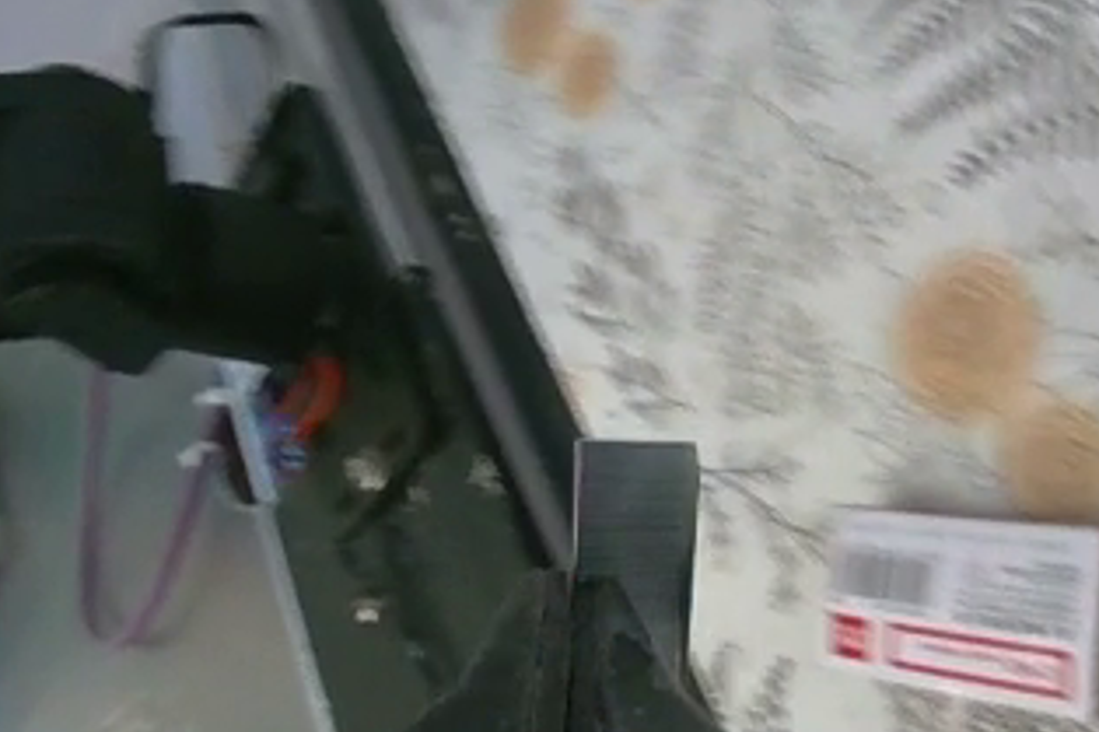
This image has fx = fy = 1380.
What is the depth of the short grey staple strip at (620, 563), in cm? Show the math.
Physical size ≈ 1.2 cm
Edge pixels: (575, 563), (694, 563)
Size in pixels = 694 - 575 = 119 px
Distance = focal length × physical size / size in pixels = 1380 × 1.2 / 119 = 13.9 cm
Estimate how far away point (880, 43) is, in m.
0.354
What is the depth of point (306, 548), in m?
0.526
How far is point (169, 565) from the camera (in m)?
0.603
